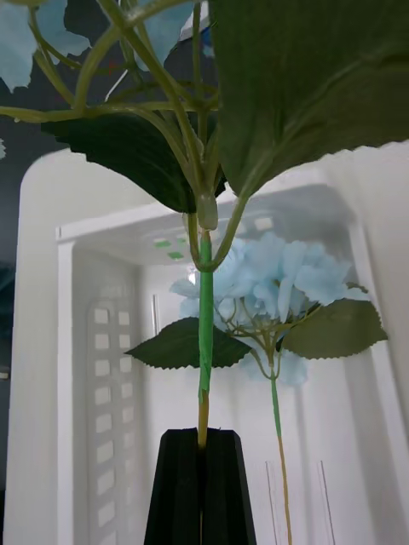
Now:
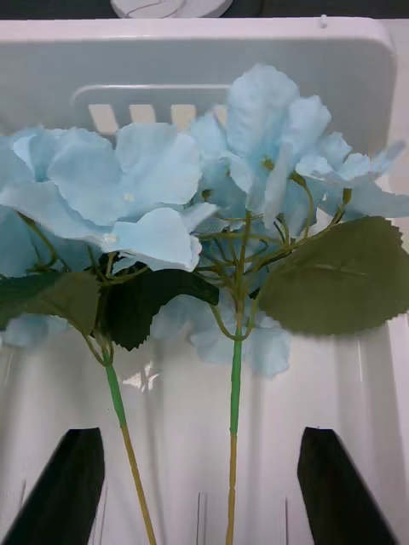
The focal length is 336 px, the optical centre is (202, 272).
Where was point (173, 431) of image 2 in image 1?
[244, 425]
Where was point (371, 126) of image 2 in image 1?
[336, 213]
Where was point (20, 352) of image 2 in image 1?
[144, 388]
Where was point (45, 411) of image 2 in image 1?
[166, 422]
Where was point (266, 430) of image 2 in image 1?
[302, 419]
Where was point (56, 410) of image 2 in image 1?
[172, 420]
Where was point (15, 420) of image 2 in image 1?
[151, 428]
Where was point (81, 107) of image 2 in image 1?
[147, 242]
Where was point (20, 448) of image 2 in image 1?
[157, 444]
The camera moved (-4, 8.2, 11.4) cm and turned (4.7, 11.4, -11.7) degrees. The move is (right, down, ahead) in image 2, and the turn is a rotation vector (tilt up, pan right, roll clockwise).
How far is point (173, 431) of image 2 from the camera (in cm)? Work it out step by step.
Match in image 1: (244, 425)
Lens distortion: small
Corrected for the turn = (244, 425) rotated by (-4.7, -11.4, 11.7) degrees = (141, 459)
Disparity in x = 141 − 173 = -32 px
Pixels from centre = 141 − 202 = -61 px
Depth = (focal length × move right − pixels from centre × move ahead) ÷ disparity = (336 × (-4) − (-61) × 11.4) ÷ (-32) = (-1344 − (-695.4)) ÷ (-32) = -648.6 ÷ (-32) = 20.3 cm
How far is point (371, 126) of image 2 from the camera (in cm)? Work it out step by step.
Match in image 1: (336, 213)
Lens distortion: small
Corrected for the turn = (336, 213) rotated by (-4.7, -11.4, 11.7) degrees = (269, 263)
Disparity in y = 263 − 126 = 137 px
Pixels from centre = 263 − 272 = -9 px
Depth = (focal length × move down − pixels from centre × move ahead) ÷ disparity = (336 × 8.2 − (-9) × 11.4) ÷ 137 = (2755.2 − (-102.6)) ÷ 137 = 2857.8 ÷ 137 = 20.9 cm
